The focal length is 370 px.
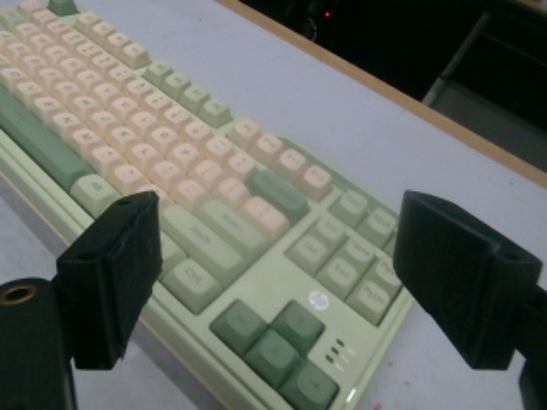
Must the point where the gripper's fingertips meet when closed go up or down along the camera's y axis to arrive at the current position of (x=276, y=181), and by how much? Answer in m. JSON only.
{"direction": "up", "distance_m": 0.020}

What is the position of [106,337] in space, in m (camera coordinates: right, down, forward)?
(-0.031, 0.025, 0.068)

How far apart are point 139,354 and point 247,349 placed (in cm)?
5.0

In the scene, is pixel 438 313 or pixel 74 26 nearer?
pixel 438 313

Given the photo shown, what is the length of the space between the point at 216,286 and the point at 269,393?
0.049 metres

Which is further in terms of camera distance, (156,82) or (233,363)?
(156,82)

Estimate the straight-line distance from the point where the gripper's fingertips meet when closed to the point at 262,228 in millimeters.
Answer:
86

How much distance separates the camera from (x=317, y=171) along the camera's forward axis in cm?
23.1

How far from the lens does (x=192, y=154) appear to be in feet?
0.718

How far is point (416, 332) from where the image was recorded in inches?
8.67

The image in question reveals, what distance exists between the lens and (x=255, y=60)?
41.4 cm

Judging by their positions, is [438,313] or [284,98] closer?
[438,313]

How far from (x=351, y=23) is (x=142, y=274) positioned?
188.6 centimetres

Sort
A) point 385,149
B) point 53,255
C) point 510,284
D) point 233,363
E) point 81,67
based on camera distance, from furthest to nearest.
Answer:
point 385,149 > point 81,67 > point 53,255 > point 233,363 > point 510,284

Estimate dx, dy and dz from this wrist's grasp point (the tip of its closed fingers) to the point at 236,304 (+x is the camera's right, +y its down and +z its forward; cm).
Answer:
(-1.8, 3.8, 5.2)

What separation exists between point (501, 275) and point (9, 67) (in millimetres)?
286

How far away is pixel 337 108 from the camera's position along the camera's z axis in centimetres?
38.9

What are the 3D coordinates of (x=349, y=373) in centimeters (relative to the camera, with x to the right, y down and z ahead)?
(3.3, 7.3, 16.2)

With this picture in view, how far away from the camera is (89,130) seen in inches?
8.28

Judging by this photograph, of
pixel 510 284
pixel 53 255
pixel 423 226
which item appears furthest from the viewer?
pixel 53 255

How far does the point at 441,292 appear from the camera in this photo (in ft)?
0.281

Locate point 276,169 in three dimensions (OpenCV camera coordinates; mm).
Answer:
(1, -22, 234)

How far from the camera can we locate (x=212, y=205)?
19.6 centimetres

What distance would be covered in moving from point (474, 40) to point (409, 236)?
1.630 metres

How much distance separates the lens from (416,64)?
159.4 centimetres

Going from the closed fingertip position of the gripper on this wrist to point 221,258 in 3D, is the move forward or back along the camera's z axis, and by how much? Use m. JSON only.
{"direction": "forward", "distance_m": 0.062}

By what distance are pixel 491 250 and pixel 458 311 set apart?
0.053ft
